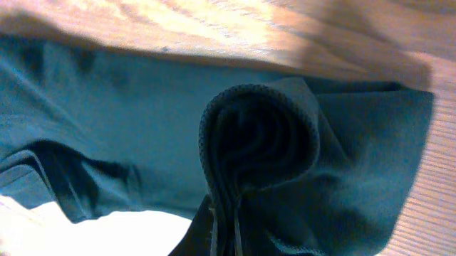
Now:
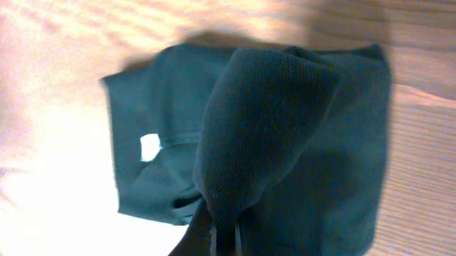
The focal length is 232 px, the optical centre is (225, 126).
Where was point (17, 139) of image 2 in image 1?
hidden
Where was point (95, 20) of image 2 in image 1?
out of view
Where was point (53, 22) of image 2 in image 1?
out of view
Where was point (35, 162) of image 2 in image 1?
hidden
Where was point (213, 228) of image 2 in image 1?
on the gripper
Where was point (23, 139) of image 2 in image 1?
hidden
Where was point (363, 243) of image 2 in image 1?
out of view
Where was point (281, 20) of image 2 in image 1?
out of view
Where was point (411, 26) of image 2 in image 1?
out of view
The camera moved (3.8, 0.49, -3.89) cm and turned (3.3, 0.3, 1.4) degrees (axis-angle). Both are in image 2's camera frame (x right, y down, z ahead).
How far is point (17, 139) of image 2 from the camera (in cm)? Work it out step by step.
Same point in image 1: hidden, so can't triangulate
Estimated depth ≈ 29.8 cm
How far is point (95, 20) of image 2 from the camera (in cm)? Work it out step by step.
Same point in image 1: out of view, so can't triangulate
Estimated depth ≈ 24.3 cm
